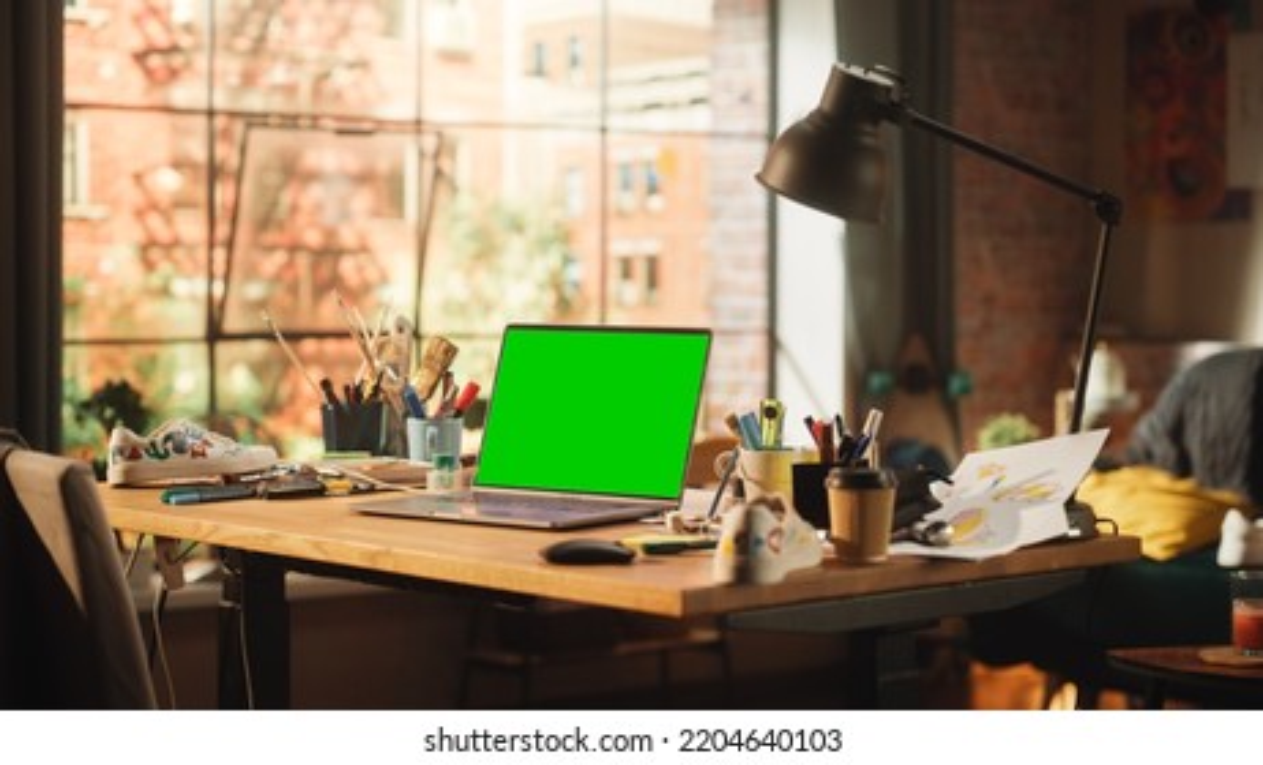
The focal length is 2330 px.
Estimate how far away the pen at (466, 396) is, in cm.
376.4
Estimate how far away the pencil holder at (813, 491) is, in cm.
297.9
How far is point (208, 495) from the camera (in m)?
3.48
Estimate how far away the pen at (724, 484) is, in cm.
317.0
